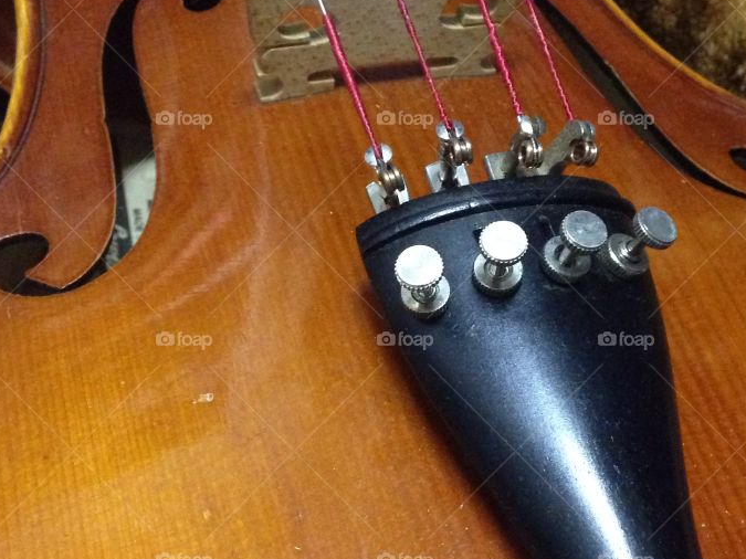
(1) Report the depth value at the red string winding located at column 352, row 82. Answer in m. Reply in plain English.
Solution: The red string winding located at column 352, row 82 sits 0.170m from the camera.
